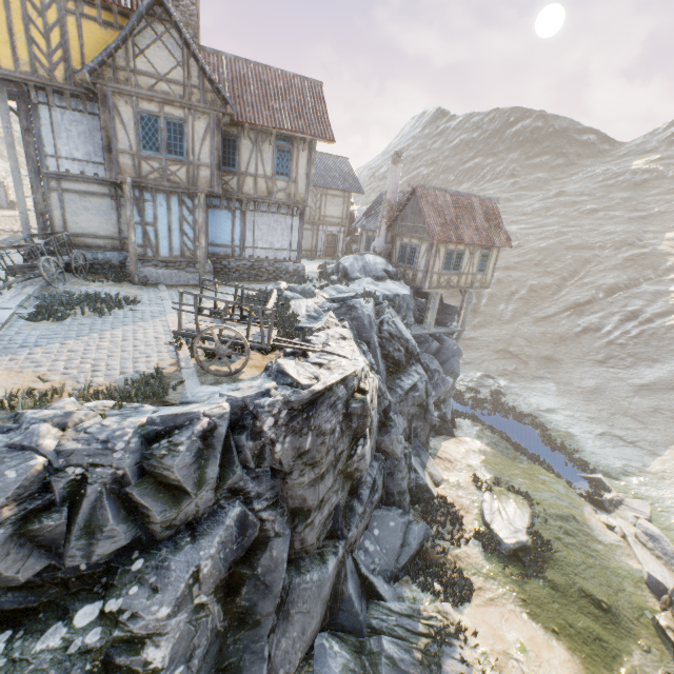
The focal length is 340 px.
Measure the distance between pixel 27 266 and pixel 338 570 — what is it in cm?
1450

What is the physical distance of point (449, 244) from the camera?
68.4ft

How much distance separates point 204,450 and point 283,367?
7.26ft

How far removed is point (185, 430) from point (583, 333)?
41629 mm

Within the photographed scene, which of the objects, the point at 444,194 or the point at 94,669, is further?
the point at 444,194

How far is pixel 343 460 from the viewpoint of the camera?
8234mm

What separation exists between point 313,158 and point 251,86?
3981mm

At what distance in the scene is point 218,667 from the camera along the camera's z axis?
6512 mm

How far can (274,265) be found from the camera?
18016 mm

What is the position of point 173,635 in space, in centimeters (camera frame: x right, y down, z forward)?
(-256, 467, 527)

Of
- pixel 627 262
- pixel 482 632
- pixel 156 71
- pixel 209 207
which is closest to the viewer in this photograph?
pixel 482 632

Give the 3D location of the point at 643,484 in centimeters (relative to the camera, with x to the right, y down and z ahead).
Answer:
(1805, 870, 1981)

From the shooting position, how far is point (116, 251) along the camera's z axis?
15516 millimetres

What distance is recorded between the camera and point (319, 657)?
27.3 ft

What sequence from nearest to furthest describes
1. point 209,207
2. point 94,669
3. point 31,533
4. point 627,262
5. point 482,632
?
point 31,533 < point 94,669 < point 482,632 < point 209,207 < point 627,262

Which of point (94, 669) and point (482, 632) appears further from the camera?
point (482, 632)

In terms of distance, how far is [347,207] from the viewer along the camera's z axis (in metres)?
29.8

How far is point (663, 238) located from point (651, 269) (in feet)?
40.2

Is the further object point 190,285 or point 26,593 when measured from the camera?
point 190,285

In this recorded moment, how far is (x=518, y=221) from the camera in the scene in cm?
6675

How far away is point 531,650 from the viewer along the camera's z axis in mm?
9617

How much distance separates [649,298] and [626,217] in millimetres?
30733

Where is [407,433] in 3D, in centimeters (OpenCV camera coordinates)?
(324, 446, 1559)
